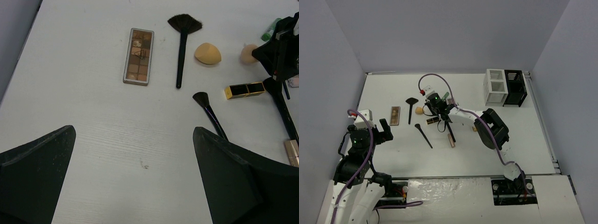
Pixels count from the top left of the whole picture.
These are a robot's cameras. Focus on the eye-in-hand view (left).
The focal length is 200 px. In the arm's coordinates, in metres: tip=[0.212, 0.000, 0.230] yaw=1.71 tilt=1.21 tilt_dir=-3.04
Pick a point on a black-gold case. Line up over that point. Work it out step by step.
Black-gold case: pixel (244, 89)
Where the gripper would land: (126, 156)
Offset right in the picture ≈ 0.229 m
Offset up in the picture ≈ 0.129 m
Picture right, in the arm's axes = (cos(yaw), sin(yaw)) = (cos(1.71), sin(1.71)) = (-0.139, 0.990)
Picture up, in the arm's axes = (-sin(yaw), cos(yaw)) = (-0.990, -0.139)
Move = offset right * picture right + offset up * picture up = 0.229 * (-0.139, 0.990) + 0.129 * (-0.990, -0.139) = (-0.160, 0.209) m
New position = tip + move = (0.212, 0.000) + (-0.160, 0.209) = (0.052, 0.209) m
Distance to move = sqrt((-0.160)^2 + 0.209^2) = 0.263 m
Already lined up (within 0.02 m)? 0.263 >= 0.02, so no
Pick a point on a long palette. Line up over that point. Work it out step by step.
Long palette: pixel (138, 56)
Where the gripper would land: (126, 156)
Offset right in the picture ≈ 0.018 m
Offset up in the picture ≈ 0.203 m
Picture right, in the arm's axes = (cos(yaw), sin(yaw)) = (cos(1.71), sin(1.71)) = (-0.139, 0.990)
Picture up, in the arm's axes = (-sin(yaw), cos(yaw)) = (-0.990, -0.139)
Move = offset right * picture right + offset up * picture up = 0.018 * (-0.139, 0.990) + 0.203 * (-0.990, -0.139) = (-0.203, -0.010) m
New position = tip + move = (0.212, 0.000) + (-0.203, -0.010) = (0.009, -0.010) m
Distance to move = sqrt((-0.203)^2 + (-0.010)^2) = 0.203 m
Already lined up (within 0.02 m)? 0.203 >= 0.02, so no
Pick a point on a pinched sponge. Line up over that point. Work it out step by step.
Pinched sponge: pixel (247, 54)
Where the gripper would land: (126, 156)
Offset right in the picture ≈ 0.241 m
Offset up in the picture ≈ 0.205 m
Picture right, in the arm's axes = (cos(yaw), sin(yaw)) = (cos(1.71), sin(1.71)) = (-0.139, 0.990)
Picture up, in the arm's axes = (-sin(yaw), cos(yaw)) = (-0.990, -0.139)
Move = offset right * picture right + offset up * picture up = 0.241 * (-0.139, 0.990) + 0.205 * (-0.990, -0.139) = (-0.236, 0.210) m
New position = tip + move = (0.212, 0.000) + (-0.236, 0.210) = (-0.024, 0.210) m
Distance to move = sqrt((-0.236)^2 + 0.210^2) = 0.316 m
Already lined up (within 0.02 m)? 0.316 >= 0.02, so no
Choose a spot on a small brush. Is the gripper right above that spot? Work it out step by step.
Small brush: pixel (209, 111)
Where the gripper would land: (126, 156)
Offset right in the picture ≈ 0.157 m
Offset up in the picture ≈ 0.086 m
Picture right, in the arm's axes = (cos(yaw), sin(yaw)) = (cos(1.71), sin(1.71)) = (-0.139, 0.990)
Picture up, in the arm's axes = (-sin(yaw), cos(yaw)) = (-0.990, -0.139)
Move = offset right * picture right + offset up * picture up = 0.157 * (-0.139, 0.990) + 0.086 * (-0.990, -0.139) = (-0.107, 0.143) m
New position = tip + move = (0.212, 0.000) + (-0.107, 0.143) = (0.105, 0.143) m
Distance to move = sqrt((-0.107)^2 + 0.143^2) = 0.179 m
Lined up (within 0.02 m)? 0.179 >= 0.02, so no
